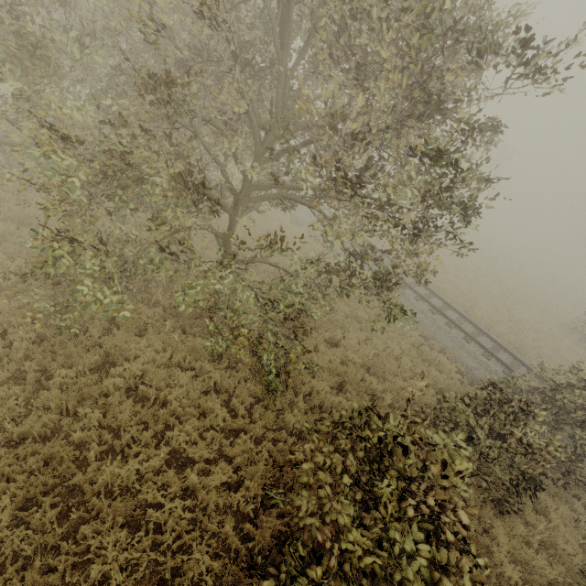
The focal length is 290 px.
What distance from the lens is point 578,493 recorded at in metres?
9.16

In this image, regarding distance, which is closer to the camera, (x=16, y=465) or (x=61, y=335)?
(x=16, y=465)

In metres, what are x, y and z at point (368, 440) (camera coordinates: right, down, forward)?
(1.29, 2.53, 5.00)

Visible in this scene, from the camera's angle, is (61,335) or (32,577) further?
(61,335)

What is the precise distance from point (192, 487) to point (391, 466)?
401 centimetres

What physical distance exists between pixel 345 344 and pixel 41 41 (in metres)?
10.6

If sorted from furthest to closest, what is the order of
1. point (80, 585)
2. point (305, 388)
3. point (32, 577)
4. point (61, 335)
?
point (305, 388)
point (61, 335)
point (80, 585)
point (32, 577)

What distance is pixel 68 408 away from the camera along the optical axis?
20.0 feet

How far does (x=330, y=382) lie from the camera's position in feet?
30.0

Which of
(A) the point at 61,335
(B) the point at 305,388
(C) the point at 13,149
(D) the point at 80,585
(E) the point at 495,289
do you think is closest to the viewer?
(D) the point at 80,585

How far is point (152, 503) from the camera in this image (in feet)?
17.6

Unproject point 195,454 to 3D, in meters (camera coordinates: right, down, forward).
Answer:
(-1.91, 3.17, 5.74)

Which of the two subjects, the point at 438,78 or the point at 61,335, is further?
the point at 61,335

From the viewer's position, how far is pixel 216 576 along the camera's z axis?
4973 millimetres

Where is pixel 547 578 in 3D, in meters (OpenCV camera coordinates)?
(5.81, 6.52, 6.70)

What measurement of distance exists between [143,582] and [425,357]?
11115 mm

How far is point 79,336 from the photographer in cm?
706

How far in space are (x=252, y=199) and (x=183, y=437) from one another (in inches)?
220

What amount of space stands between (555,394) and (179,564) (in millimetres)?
10398

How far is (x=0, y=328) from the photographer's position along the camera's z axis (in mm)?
6629

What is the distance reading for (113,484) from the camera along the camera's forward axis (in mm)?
5410

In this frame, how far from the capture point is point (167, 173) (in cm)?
552
